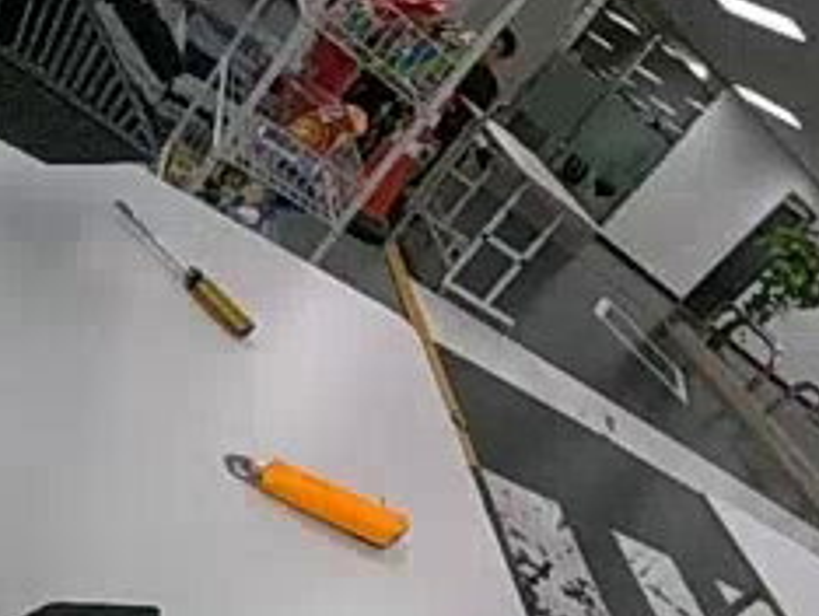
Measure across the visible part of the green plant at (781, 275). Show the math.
True size: about 80.4 cm
Opposite edges: (769, 233), (792, 310)
Size in the image = sqrt((792 - 769)^2 + (310 - 233)^2) = 80 px
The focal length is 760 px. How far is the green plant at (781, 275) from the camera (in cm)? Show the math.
Depth = focal length * true size / size in the image = 760 * 80.4 / 80 = 763.8 cm
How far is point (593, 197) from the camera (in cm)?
741.7
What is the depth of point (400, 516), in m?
0.586
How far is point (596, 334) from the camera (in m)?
5.659
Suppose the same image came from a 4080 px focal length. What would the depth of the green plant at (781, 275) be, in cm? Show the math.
Depth = focal length * true size / size in the image = 4080 * 80.4 / 80 = 4100.4 cm
